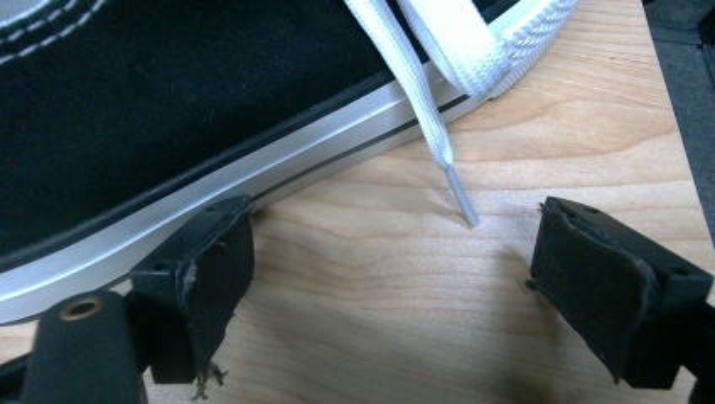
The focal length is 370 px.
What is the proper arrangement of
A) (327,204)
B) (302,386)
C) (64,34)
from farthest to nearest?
(327,204) → (302,386) → (64,34)

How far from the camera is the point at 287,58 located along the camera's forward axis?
8.2cm

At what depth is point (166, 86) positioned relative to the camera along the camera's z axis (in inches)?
2.86

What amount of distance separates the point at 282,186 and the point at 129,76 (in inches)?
1.86

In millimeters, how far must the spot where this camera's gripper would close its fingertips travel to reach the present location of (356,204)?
11

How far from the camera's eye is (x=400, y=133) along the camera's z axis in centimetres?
11.6

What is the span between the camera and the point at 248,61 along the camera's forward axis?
0.258 feet

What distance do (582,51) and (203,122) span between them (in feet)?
0.48

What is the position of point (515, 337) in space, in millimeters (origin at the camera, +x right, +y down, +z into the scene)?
(42, 36, 96)

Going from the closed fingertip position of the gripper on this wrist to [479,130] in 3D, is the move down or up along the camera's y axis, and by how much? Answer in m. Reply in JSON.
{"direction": "up", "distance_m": 0.031}

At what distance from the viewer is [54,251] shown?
75mm

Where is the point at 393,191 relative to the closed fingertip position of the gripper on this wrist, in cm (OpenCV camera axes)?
(0.3, -1.0, 0.4)

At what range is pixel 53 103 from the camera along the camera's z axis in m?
0.07

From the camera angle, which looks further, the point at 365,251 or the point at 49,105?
the point at 365,251

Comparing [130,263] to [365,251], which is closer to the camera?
[130,263]

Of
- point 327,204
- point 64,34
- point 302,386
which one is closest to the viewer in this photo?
point 64,34

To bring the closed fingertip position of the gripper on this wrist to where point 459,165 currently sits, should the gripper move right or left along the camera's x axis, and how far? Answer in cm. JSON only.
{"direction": "right", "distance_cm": 2.5}

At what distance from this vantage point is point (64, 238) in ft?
0.25

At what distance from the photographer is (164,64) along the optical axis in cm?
7.1

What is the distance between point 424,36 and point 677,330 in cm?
7.8

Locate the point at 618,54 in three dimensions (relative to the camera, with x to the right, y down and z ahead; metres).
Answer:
(0.103, -0.058, 0.144)

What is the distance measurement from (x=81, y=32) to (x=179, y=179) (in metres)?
0.03

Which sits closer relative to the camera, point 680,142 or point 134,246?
point 134,246

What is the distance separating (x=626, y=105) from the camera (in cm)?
13.1

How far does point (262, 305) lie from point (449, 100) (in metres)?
0.08

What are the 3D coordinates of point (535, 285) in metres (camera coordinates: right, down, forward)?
(0.050, 0.023, 0.102)

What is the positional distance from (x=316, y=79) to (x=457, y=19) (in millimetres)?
35
